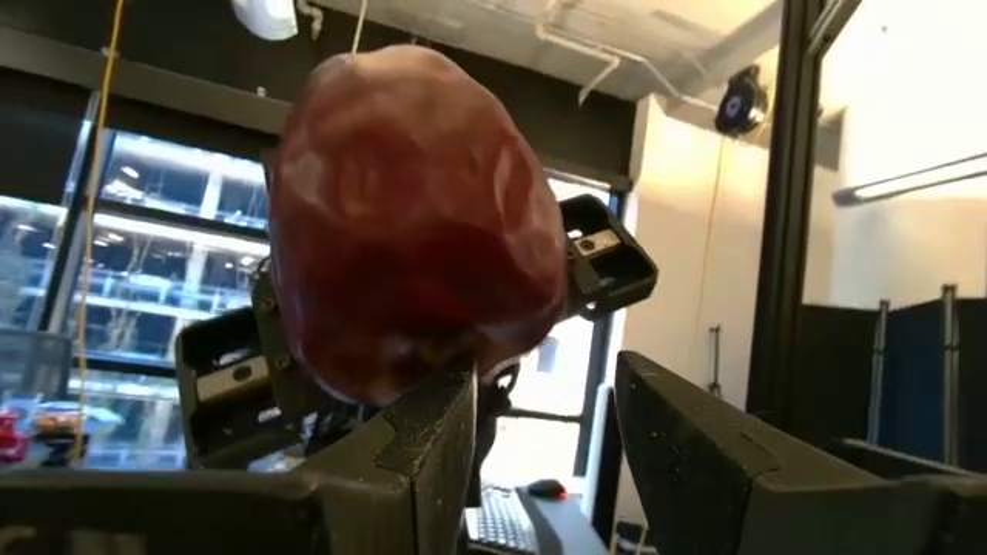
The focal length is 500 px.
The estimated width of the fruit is 58 millimetres.
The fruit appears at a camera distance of 91 millimetres.
